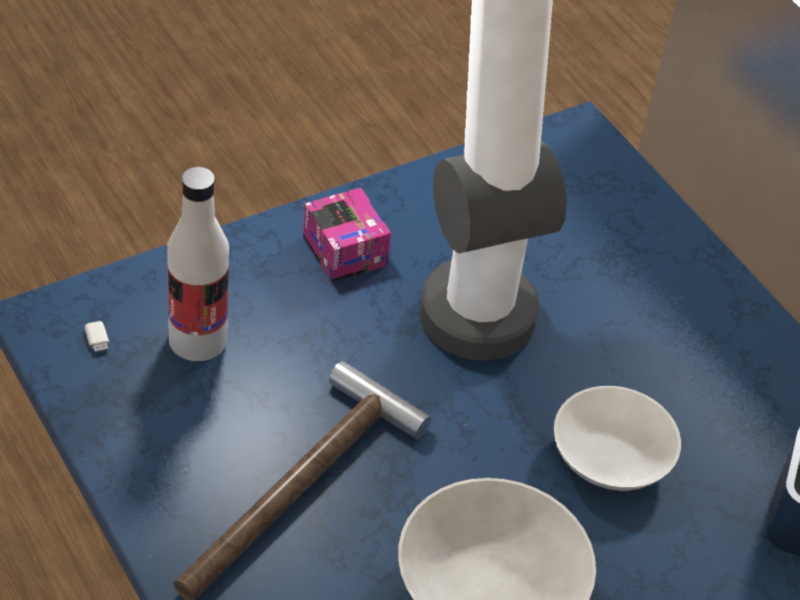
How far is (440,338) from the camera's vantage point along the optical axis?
5.945 feet

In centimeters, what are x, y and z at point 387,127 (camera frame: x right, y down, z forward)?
(-2.5, -34.3, 345.1)

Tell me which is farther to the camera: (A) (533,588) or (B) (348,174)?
(B) (348,174)

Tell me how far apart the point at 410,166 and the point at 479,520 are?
0.509 meters

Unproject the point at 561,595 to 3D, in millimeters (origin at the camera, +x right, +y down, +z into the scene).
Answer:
(150, 274, 1612)

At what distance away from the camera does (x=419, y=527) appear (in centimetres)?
162.9

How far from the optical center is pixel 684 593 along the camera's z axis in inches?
64.70

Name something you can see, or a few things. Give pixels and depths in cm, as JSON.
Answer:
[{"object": "plug", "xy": [97, 336], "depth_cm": 178.3}, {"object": "bowl", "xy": [617, 437], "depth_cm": 175.9}]

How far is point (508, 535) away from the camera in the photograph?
1660 millimetres

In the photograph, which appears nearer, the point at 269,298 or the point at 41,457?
the point at 269,298

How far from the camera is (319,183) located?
332.6 cm

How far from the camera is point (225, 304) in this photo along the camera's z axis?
1750 mm

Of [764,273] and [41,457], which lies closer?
[764,273]

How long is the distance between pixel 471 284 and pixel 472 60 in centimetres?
25.9

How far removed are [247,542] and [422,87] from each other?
204.2cm

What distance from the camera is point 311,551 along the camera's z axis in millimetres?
1639

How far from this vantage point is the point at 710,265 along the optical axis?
1.943 m
